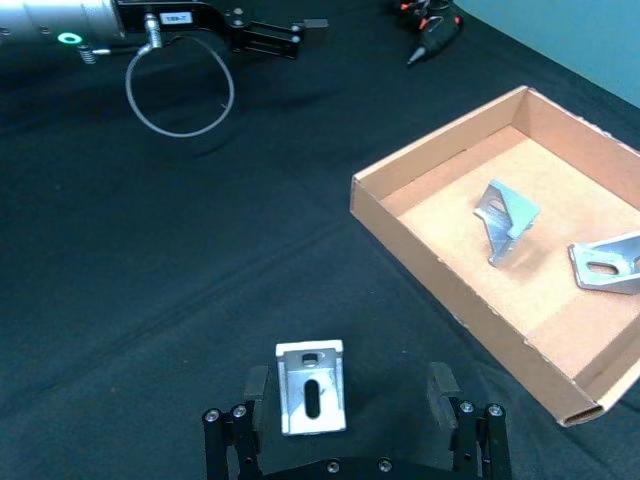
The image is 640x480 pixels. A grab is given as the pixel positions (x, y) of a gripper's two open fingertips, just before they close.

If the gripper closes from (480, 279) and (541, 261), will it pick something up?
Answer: No

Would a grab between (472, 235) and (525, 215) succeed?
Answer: Yes

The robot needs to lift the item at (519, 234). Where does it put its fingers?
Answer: [[447, 193], [548, 260]]

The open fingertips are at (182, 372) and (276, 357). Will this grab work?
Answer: No

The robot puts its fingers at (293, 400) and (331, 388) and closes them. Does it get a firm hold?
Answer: No

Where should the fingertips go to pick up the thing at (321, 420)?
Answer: [[244, 385], [378, 390]]

